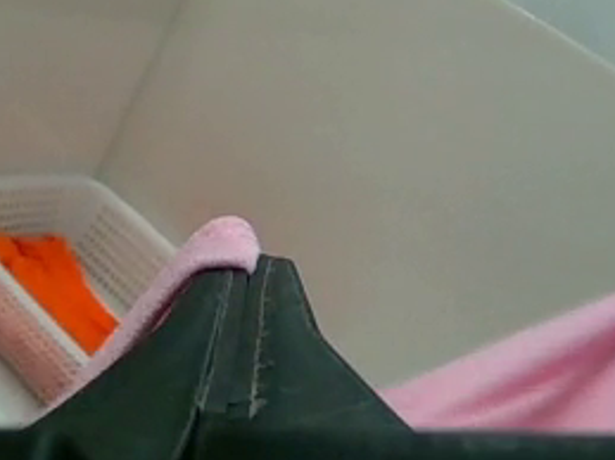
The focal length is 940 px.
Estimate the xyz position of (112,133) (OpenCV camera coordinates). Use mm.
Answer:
(-241, -120, 1145)

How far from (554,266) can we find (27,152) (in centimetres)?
58.7

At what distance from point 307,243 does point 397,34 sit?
243 mm

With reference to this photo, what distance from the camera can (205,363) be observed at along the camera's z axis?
3.81 inches

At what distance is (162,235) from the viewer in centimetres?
111.6

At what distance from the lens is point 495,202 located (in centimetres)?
90.3

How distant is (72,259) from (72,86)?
0.693ft

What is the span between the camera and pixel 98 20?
1007 millimetres

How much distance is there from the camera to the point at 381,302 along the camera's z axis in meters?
0.974

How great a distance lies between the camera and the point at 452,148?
0.923 m

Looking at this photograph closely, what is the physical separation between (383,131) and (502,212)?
0.150 metres

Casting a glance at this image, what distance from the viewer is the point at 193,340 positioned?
0.104m

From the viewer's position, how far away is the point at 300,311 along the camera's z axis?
11.6 cm

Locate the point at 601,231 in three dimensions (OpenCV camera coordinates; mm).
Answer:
(267, 0, 853)

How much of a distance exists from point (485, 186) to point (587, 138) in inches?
4.21

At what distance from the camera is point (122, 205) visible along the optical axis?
1.117 m

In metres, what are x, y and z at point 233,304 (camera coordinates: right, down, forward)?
(-0.009, 0.009, 0.117)

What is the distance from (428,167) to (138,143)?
38.6 cm
